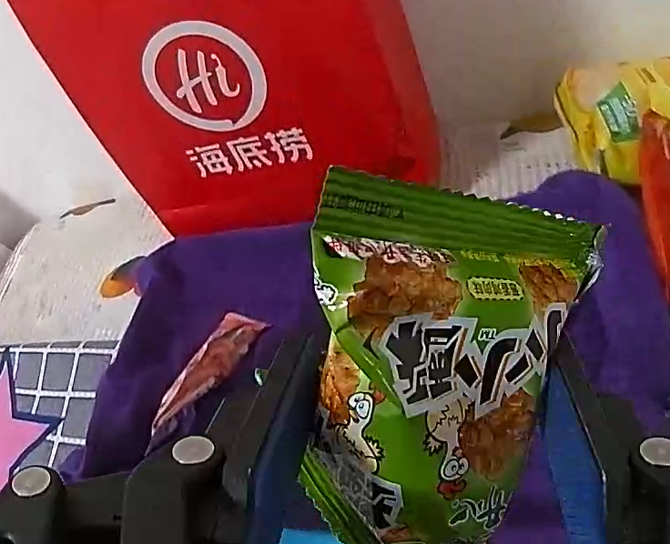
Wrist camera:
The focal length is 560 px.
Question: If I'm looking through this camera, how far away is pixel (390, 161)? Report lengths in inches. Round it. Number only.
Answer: 14

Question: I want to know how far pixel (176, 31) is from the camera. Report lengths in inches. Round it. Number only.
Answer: 12

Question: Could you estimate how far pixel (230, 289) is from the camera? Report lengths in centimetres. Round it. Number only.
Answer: 41

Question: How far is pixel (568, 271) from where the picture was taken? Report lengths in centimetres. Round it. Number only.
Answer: 10

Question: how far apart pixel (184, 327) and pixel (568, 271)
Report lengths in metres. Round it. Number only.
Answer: 0.34

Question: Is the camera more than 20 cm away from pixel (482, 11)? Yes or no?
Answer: Yes

